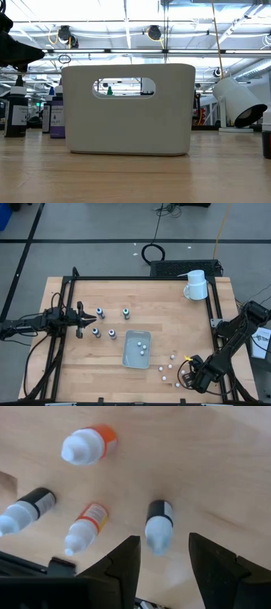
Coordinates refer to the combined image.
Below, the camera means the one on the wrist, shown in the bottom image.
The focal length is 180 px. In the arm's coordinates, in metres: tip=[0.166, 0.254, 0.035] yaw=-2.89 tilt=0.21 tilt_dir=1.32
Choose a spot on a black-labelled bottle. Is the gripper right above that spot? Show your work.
Black-labelled bottle: pixel (159, 524)
Going straight down, the gripper lands at: (165, 539)
Error right in the picture: about -0.004 m
Error up in the picture: about 0.008 m
Picture right, in the arm's axes = (cos(yaw), sin(yaw)) = (cos(-2.89), sin(-2.89)) = (-0.969, -0.249)
Picture up, in the arm's axes = (-sin(yaw), cos(yaw)) = (0.249, -0.969)
Move = error right * picture right + error up * picture up = -0.004 * (-0.969, -0.249) + 0.008 * (0.249, -0.969) = (0.006, -0.007) m
New position = tip + move = (0.166, 0.254) + (0.006, -0.007) = (0.172, 0.247) m
Length of the move = sqrt(0.006^2 + (-0.007)^2) = 0.009 m
Lined up (within 0.02 m)? 0.009 < 0.02, so yes
